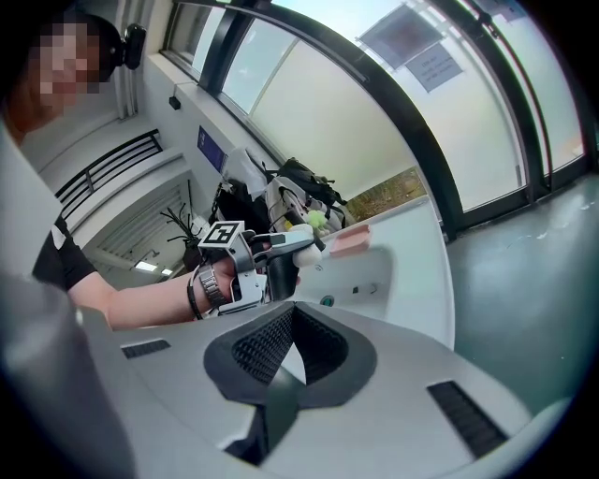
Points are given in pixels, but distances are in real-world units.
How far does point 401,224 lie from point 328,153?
96.2cm

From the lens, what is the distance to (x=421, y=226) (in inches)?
8.66

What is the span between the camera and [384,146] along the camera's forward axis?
0.762 m

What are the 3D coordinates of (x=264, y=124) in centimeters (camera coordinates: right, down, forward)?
(-30.3, -103.8, 110.3)

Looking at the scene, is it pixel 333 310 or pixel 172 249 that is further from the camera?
pixel 172 249

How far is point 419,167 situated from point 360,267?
913 mm

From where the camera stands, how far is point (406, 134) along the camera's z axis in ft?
1.968

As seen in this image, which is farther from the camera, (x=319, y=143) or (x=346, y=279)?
(x=319, y=143)

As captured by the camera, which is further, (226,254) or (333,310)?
(226,254)

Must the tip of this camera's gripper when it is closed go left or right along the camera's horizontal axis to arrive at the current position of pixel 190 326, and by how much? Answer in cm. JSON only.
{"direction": "left", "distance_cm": 5.2}

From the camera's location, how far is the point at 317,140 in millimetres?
979

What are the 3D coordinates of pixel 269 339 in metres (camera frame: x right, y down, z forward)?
(-0.017, 0.063, 0.074)

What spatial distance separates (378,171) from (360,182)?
0.164 metres

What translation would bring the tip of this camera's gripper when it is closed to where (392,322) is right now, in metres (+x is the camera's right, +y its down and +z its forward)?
(0.131, 0.059, 0.040)

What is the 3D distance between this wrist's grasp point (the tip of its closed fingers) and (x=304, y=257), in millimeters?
130

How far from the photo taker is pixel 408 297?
0.154 meters

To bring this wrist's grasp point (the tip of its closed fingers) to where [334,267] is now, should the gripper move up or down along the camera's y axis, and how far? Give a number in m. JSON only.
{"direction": "down", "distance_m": 0.040}

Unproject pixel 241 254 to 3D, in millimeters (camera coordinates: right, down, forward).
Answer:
(-80, 27, 194)

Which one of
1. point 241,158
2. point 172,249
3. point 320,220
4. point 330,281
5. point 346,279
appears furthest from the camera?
point 172,249

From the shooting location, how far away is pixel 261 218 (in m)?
1.114

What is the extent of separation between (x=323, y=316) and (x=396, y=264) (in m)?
0.206

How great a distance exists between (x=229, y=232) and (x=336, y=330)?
20.4cm

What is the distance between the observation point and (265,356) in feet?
0.231

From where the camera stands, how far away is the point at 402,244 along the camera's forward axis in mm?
233

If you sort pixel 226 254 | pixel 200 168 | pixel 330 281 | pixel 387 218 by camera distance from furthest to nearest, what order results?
pixel 200 168 → pixel 330 281 → pixel 387 218 → pixel 226 254

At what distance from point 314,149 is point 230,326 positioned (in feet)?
4.093

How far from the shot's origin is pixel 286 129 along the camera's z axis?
40.93 inches
